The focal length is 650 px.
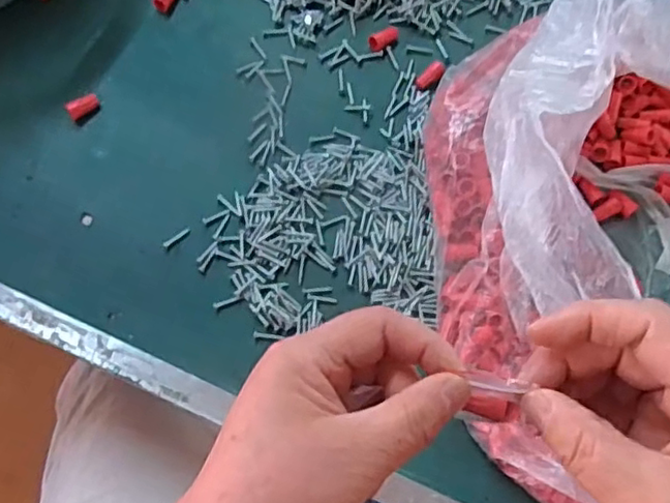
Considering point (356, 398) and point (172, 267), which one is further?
point (172, 267)

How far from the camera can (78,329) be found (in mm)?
426

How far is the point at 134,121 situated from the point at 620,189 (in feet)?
1.14

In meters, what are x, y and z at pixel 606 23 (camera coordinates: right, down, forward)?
(0.151, -0.127, 0.364)

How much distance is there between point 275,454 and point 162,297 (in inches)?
8.91

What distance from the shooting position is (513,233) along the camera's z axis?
35.1cm

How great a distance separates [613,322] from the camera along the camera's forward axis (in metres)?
0.24

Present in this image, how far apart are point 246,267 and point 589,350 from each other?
0.25 meters

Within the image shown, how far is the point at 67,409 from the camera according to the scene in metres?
0.53

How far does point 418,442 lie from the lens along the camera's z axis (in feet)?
0.79

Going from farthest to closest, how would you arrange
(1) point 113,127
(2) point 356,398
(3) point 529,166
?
(1) point 113,127, (3) point 529,166, (2) point 356,398

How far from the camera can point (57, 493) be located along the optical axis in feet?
1.59

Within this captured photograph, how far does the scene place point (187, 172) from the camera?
0.46 metres

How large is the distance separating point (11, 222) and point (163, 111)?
0.13 metres

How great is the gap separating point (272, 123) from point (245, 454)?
0.29 meters

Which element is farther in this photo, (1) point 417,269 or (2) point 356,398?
(1) point 417,269

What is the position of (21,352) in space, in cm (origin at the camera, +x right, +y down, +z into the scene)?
(-55.8, 17.9, 115.6)

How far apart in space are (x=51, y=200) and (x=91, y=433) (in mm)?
181

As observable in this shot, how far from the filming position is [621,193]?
1.501 feet

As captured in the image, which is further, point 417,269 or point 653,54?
point 417,269

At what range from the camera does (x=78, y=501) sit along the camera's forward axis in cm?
46.6

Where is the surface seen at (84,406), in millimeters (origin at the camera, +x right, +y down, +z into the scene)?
(-202, 124, 524)

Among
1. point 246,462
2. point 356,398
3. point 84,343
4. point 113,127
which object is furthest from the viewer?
point 113,127
